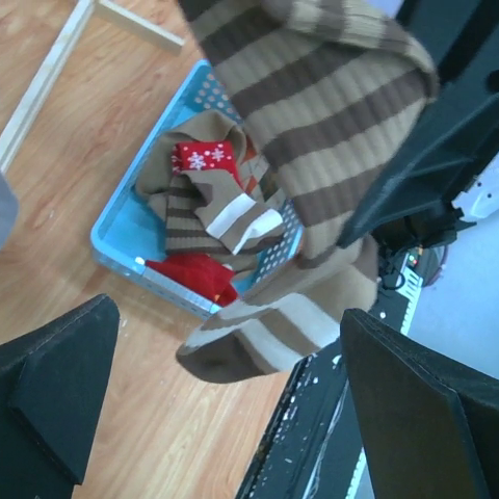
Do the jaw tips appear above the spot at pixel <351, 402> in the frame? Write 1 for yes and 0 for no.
1
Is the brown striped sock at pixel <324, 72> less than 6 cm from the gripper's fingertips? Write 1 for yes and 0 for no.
0
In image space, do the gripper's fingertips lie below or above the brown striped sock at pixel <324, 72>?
below
